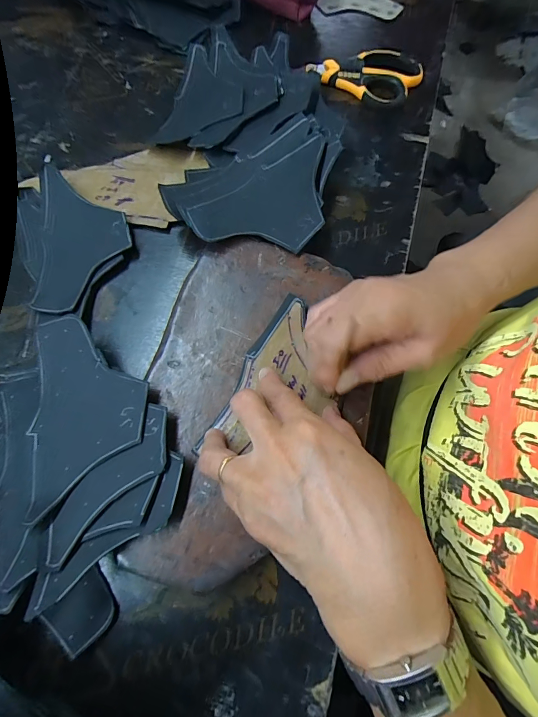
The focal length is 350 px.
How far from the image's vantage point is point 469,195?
1.243 m

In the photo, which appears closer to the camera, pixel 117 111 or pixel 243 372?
pixel 243 372

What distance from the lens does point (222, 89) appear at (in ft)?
1.241

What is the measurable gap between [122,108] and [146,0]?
0.445ft

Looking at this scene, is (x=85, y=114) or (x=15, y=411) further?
(x=85, y=114)

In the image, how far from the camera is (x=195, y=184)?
324mm

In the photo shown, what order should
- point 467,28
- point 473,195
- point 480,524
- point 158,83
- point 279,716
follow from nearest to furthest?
point 480,524 < point 279,716 < point 158,83 < point 473,195 < point 467,28

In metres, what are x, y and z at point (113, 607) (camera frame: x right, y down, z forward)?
(-0.107, 0.172, 0.244)

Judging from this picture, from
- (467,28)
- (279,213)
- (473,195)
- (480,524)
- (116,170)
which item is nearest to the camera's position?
(480,524)

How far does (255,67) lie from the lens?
38.3 cm

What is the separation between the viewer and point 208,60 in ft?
1.286

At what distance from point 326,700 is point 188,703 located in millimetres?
90

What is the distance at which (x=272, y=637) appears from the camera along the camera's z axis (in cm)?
24.0

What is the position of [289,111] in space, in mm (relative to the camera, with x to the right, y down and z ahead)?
(21, -244, 349)

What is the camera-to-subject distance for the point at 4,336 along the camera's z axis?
0.309 meters

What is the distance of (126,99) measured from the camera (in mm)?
393

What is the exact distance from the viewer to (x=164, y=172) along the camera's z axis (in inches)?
14.11

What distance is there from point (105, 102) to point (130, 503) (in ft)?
1.384

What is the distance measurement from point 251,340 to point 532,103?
1575 mm

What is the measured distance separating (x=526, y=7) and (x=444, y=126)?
1.664 feet

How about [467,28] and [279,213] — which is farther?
[467,28]

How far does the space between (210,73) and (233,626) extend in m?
0.522

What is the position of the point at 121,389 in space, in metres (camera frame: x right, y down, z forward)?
(-0.109, 0.023, 0.260)
